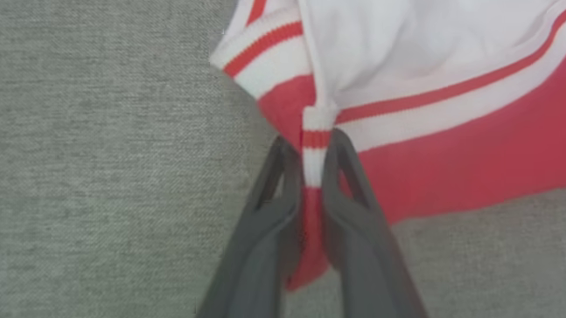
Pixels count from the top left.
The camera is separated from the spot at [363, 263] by 2.7 inches.
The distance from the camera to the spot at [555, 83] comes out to 5.8 inches.
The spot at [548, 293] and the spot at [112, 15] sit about 7.2 inches from each other.
